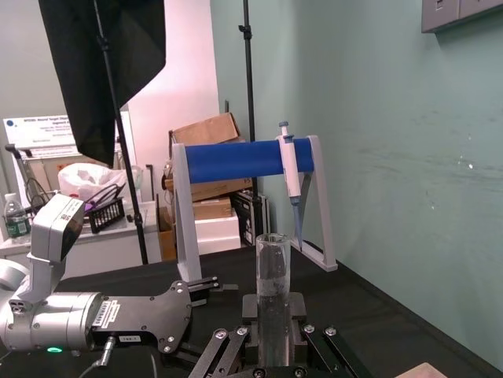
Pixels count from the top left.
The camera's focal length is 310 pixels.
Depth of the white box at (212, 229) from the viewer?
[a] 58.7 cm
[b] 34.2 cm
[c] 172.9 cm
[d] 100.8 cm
c
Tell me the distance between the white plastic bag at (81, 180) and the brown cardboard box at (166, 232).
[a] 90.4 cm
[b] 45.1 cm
a
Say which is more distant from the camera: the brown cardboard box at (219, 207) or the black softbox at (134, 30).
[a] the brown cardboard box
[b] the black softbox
a
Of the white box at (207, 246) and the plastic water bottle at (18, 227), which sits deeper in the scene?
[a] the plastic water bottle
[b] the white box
b
